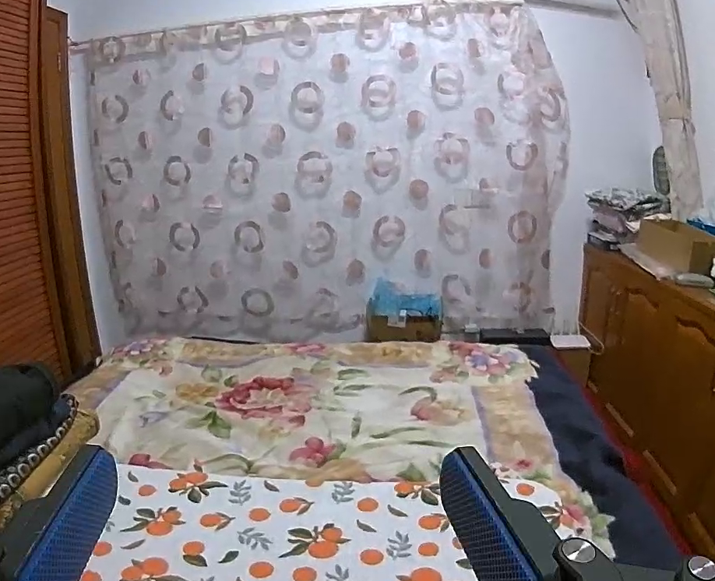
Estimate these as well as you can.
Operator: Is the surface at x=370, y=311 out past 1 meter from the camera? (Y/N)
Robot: Y
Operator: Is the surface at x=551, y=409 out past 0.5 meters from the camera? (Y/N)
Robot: Y
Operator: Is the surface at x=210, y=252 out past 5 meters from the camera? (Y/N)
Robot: N
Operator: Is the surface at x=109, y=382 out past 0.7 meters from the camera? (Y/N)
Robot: Y
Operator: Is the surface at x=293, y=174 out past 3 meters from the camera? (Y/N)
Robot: N
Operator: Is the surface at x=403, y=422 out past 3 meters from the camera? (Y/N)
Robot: N
